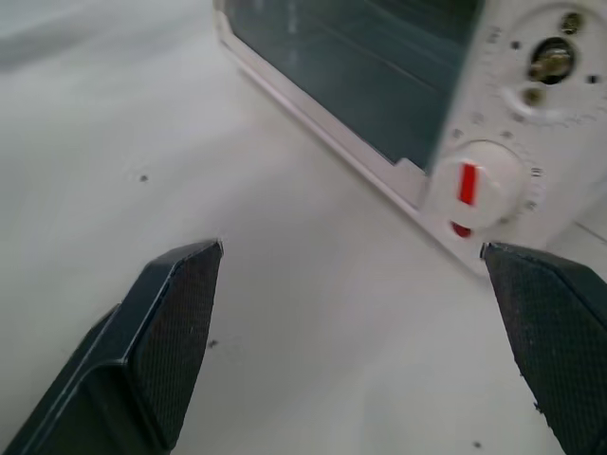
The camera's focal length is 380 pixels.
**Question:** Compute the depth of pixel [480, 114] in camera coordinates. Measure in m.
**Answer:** 0.156 m, roughly.

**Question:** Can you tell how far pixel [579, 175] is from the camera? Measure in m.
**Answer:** Approximately 0.156 m.

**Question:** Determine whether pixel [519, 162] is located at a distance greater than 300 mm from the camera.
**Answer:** No

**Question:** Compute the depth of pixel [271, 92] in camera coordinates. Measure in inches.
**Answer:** Maybe 12.6 in.

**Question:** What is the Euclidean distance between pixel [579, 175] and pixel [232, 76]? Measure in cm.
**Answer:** roughly 31.0 cm

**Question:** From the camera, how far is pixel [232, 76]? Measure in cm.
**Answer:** Looks like 37.1 cm.

